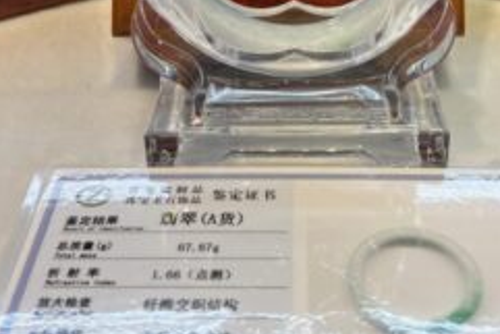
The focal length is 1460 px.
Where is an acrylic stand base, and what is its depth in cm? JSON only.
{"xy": [297, 125], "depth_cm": 36.5}
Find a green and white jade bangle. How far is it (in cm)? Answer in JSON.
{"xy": [260, 23], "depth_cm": 37.7}
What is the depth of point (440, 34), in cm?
36.7
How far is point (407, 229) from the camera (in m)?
0.338
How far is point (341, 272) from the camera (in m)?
0.327
